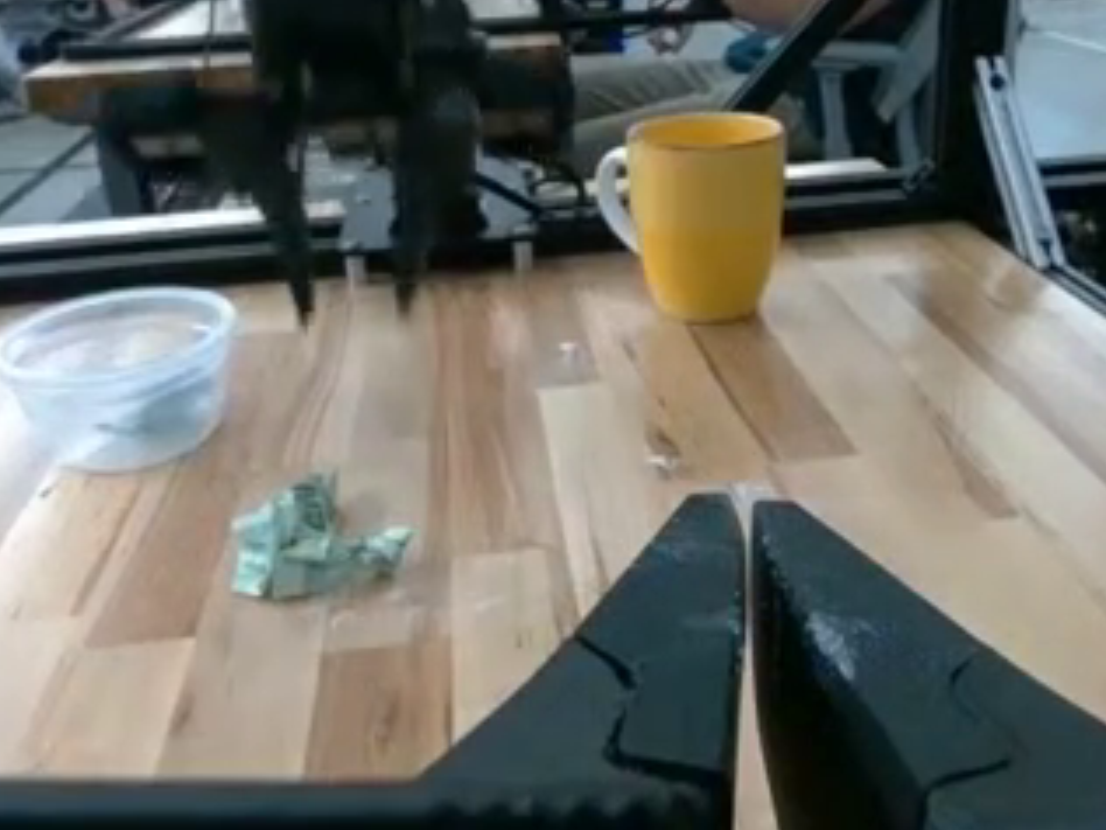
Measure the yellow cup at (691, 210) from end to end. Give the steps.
Actual size ≈ 11.3 cm
Endpoints: (691, 117), (691, 320)
Size in pixels = 320 − 117 = 203 px
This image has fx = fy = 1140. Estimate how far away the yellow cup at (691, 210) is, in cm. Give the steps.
Depth = focal length × actual size ÷ size in pixels = 1140 × 11.3 ÷ 203 = 63.5 cm
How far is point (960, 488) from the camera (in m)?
0.462
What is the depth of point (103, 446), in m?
0.496
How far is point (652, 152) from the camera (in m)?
0.595
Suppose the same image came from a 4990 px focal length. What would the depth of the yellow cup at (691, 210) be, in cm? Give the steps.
Depth = focal length × actual size ÷ size in pixels = 4990 × 11.3 ÷ 203 = 277.8 cm
